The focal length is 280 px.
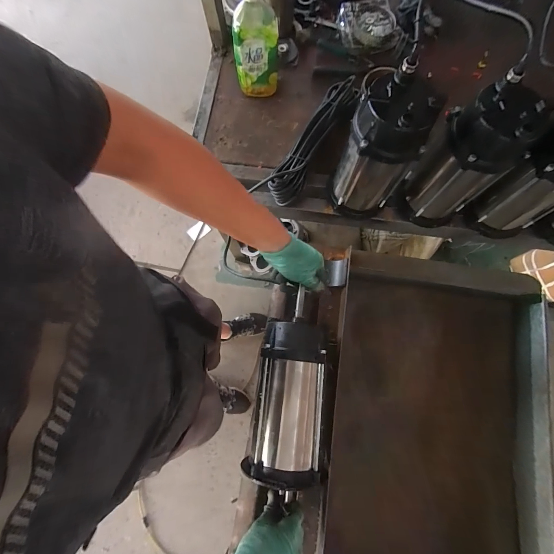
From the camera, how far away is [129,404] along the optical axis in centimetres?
27.3

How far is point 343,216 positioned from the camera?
2.169 ft

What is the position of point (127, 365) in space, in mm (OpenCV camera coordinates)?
(-137, 82, 259)

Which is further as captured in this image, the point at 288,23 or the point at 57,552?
the point at 288,23

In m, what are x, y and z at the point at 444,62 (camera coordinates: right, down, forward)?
(0.451, -0.575, 0.763)

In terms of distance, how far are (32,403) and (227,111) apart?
2.475 feet

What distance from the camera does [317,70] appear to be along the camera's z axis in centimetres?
78.0

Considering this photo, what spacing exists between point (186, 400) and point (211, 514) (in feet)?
4.035

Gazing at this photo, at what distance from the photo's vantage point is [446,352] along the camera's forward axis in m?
0.744

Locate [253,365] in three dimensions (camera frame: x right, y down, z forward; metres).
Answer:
(-0.109, 0.422, 1.322)

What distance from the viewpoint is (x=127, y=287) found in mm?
267

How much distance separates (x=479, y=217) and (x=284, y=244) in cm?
46.4

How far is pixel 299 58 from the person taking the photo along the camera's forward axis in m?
0.787

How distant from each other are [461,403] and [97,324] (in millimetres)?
825

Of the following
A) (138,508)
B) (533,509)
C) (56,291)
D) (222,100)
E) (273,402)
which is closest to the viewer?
(56,291)

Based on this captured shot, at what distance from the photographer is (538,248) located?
4.233ft

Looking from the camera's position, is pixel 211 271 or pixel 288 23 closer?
pixel 288 23

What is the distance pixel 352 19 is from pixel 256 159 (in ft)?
1.626

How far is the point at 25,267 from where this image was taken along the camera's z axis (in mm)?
183

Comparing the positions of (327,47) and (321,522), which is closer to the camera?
(321,522)

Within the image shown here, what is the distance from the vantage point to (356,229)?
138.2 centimetres

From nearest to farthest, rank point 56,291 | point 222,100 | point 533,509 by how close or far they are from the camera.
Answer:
point 56,291 < point 533,509 < point 222,100

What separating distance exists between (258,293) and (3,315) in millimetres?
1307
